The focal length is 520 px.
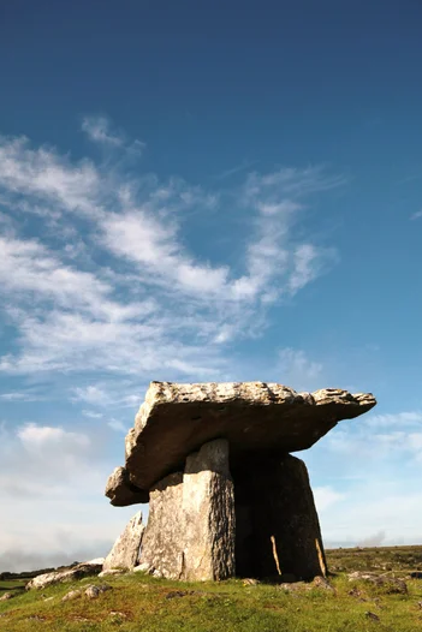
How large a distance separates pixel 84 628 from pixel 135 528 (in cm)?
1407

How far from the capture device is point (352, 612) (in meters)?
12.5

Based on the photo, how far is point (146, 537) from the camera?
23.3m

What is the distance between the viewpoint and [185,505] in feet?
65.1

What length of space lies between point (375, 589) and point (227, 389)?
7955 mm

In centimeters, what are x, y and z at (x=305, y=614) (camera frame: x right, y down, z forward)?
(230, 727, 1224)

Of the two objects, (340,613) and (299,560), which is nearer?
(340,613)

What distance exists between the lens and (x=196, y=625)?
11.2 metres

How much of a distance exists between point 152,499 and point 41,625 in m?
12.0

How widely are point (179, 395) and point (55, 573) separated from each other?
402 inches

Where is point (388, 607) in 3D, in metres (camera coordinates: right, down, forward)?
(4.75, 7.82, 13.48)

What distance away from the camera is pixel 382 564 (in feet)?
134

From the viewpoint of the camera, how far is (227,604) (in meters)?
12.9

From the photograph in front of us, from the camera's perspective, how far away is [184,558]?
18732mm

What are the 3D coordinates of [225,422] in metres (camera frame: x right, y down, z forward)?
(0.56, 4.18, 19.80)

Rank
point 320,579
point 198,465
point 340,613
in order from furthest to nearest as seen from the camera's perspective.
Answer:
point 198,465 → point 320,579 → point 340,613

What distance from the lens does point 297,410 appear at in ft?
65.9

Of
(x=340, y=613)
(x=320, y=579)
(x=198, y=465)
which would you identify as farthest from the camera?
(x=198, y=465)

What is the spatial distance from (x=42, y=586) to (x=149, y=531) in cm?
504

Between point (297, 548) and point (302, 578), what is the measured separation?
1.52 metres

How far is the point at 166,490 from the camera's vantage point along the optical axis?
23.0 m

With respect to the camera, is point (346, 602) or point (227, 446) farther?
point (227, 446)

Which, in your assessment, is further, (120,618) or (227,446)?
(227,446)
